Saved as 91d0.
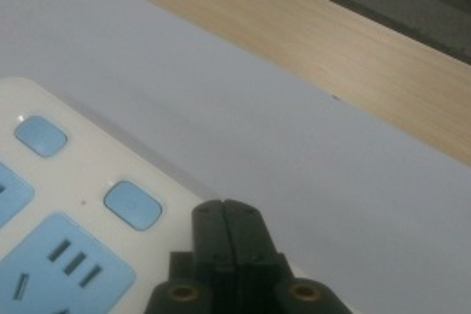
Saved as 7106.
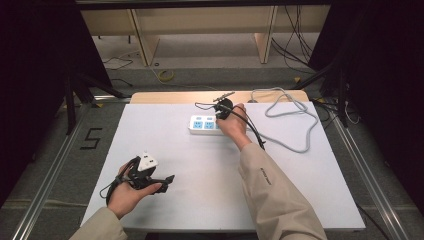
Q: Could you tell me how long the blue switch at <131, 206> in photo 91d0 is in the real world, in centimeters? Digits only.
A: 1.8
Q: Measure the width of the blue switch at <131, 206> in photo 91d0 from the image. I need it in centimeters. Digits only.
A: 1.2
